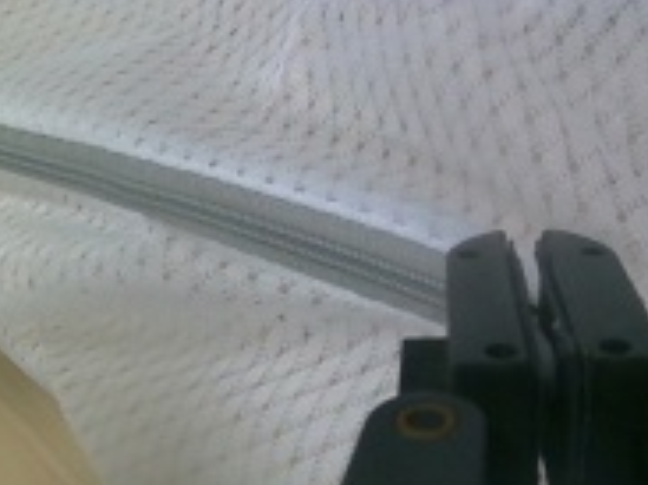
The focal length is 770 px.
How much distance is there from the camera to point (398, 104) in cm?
16.5

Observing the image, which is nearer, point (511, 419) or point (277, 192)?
point (511, 419)

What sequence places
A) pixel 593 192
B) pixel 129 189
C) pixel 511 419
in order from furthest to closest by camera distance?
pixel 129 189 → pixel 593 192 → pixel 511 419

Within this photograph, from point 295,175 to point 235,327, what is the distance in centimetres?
4.3

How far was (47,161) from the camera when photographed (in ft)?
0.586

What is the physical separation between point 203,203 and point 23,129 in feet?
0.159

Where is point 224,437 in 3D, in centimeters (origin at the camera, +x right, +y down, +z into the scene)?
(-2.1, 4.4, 17.8)

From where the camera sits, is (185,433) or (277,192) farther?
(185,433)

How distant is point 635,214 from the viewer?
0.132 metres

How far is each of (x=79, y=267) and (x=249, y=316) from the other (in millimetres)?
42

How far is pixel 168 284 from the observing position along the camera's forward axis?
0.178 meters

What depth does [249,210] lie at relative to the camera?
6.04 inches

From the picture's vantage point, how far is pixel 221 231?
163 millimetres

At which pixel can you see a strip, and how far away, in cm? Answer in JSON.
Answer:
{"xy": [334, 249], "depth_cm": 14.1}

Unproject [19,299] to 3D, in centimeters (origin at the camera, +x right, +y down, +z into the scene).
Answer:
(-7.0, 1.3, 19.5)

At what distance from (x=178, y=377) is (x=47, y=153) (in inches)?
2.26

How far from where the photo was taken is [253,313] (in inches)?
6.76

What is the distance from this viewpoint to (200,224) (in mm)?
165
